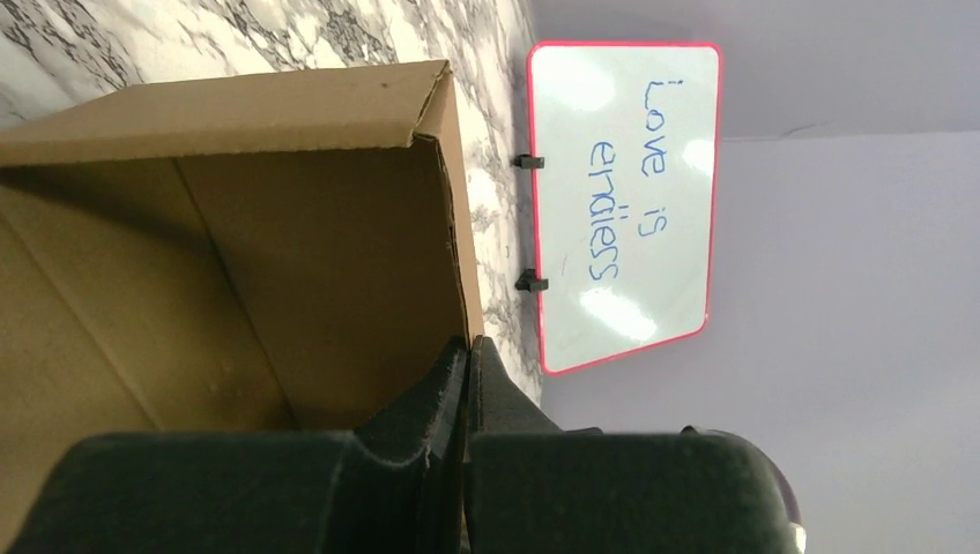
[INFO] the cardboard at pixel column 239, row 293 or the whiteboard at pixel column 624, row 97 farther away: The whiteboard
